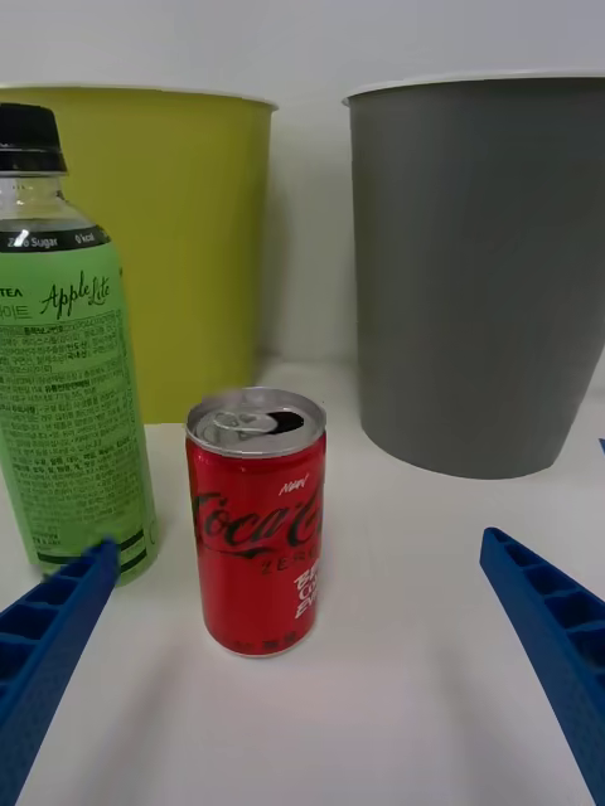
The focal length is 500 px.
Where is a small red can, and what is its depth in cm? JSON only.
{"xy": [259, 524], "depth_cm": 17.5}
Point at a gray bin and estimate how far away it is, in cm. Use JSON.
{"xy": [485, 263], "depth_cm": 27.0}
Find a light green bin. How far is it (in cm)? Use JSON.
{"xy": [175, 214], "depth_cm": 32.8}
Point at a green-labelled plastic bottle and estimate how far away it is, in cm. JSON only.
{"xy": [73, 346], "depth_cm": 18.7}
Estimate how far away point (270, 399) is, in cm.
20.2
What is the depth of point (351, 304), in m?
0.494
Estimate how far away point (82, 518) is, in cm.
21.6
